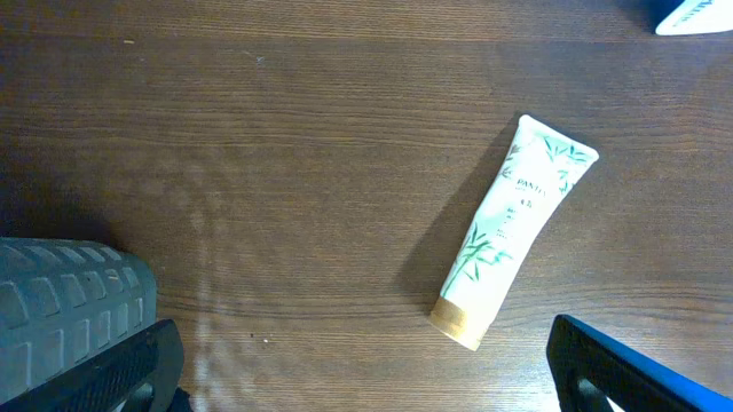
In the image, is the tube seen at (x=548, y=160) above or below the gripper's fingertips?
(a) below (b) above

b

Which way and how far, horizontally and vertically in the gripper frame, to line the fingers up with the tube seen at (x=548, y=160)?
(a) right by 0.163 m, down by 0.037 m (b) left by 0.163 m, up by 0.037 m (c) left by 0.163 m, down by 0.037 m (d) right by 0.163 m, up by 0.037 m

a

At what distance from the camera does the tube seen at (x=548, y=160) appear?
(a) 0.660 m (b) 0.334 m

b

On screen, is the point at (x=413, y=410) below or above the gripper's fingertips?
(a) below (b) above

a

